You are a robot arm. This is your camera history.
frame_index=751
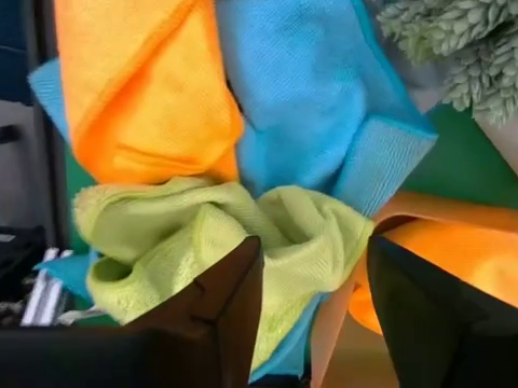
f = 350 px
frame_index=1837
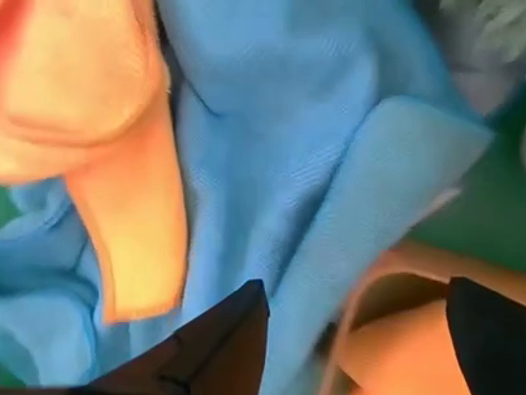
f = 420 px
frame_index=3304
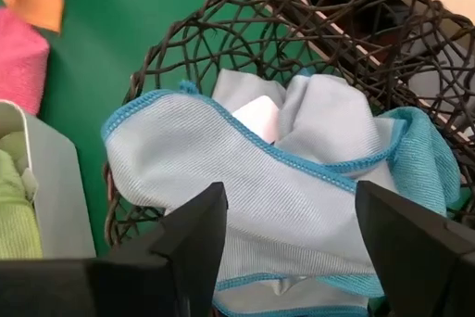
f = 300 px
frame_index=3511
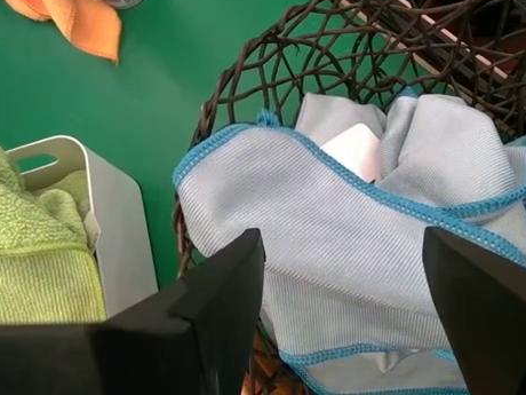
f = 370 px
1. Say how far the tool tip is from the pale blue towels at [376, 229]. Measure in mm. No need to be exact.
roughly 58 millimetres
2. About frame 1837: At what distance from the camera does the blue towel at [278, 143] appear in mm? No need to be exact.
roughly 178 millimetres
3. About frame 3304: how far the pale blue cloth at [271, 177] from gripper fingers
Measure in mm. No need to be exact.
roughly 56 millimetres
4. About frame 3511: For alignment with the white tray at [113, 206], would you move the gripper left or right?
left
